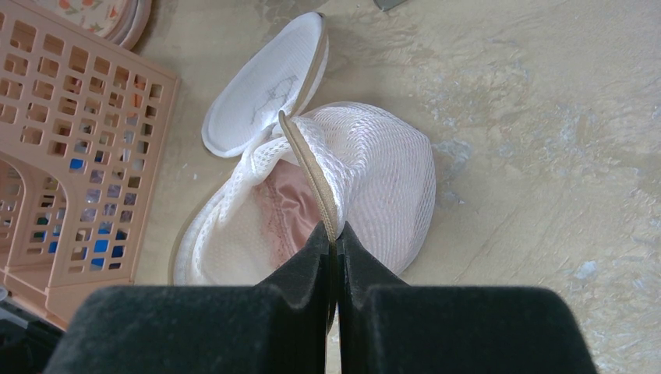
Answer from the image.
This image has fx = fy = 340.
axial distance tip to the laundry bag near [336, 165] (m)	0.016
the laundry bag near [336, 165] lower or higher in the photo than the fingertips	higher
